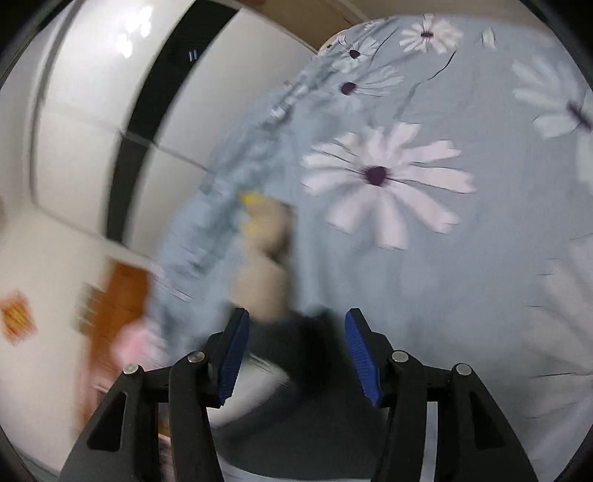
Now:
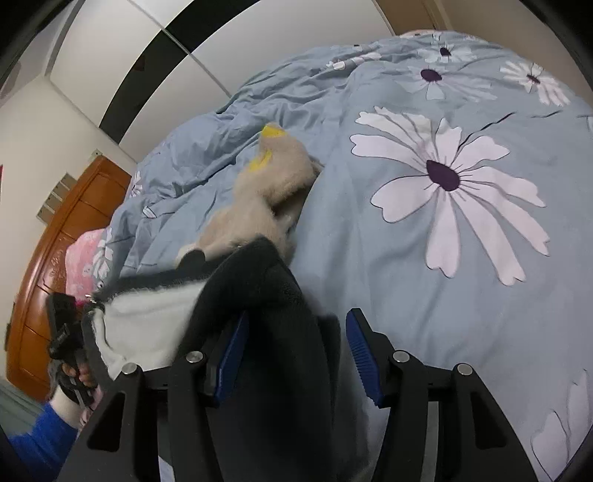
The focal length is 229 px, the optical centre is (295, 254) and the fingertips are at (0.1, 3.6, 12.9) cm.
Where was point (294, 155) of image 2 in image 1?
[274, 211]
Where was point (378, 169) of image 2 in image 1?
[329, 199]
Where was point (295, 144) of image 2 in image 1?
[271, 203]
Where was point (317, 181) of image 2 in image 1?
[296, 224]
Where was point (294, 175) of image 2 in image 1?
[280, 226]
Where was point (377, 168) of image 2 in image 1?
[329, 200]
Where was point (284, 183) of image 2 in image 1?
[275, 235]
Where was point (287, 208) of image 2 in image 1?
[283, 251]
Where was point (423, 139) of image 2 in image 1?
[355, 154]
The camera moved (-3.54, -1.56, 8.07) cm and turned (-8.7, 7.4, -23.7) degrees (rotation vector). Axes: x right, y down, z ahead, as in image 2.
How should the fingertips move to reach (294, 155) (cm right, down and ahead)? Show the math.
Same point in image 1: (274, 211)
Lens distortion: small
Corrected for the turn = (274, 211) rotated by (8.7, -7.4, 23.7) degrees = (271, 162)
Disparity in x = 271 - 294 = -23 px
Pixels from centre = 271 - 295 = -24 px
Depth = (focal length · move right - pixels from centre · move ahead) / disparity = (229 · (-3.54) - (-24) · 8.07) / (-23) = (-810.66 - (-193.68)) / (-23) = -616.98 / (-23) = 26.8 cm
Right of the camera ≈ -0.1 cm
Down from the camera ≈ -12.4 cm
From the fingertips = (right, down, depth) - fingertips = (-0.1, -12.4, 26.8) - (0.1, 3.6, 12.9) = (-0.2, -16.0, 13.9) cm
Would closing now pinch that exact spot? no
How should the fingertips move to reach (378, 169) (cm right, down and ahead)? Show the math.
Same point in image 1: (329, 199)
Lens distortion: too large to triangulate
Depth by eye ≈ 18.8 cm
Right of the camera ≈ 7.5 cm
Down from the camera ≈ -7.7 cm
From the fingertips = (right, down, depth) - fingertips = (7.5, -7.7, 18.8) - (0.1, 3.6, 12.9) = (7.4, -11.3, 5.9) cm
Would closing now pinch that exact spot? no
